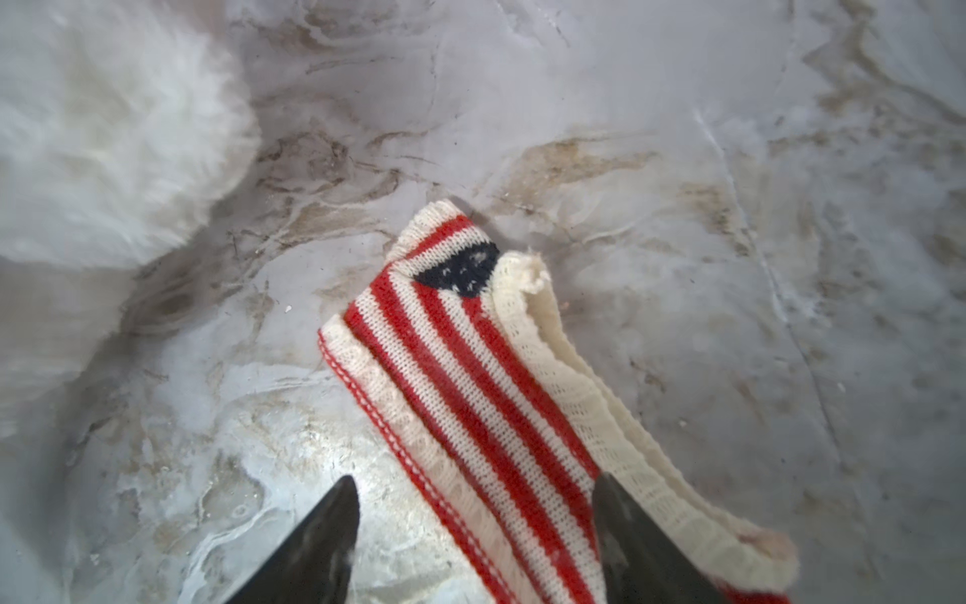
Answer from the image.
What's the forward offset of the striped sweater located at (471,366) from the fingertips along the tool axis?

Around 4.4 cm to go.

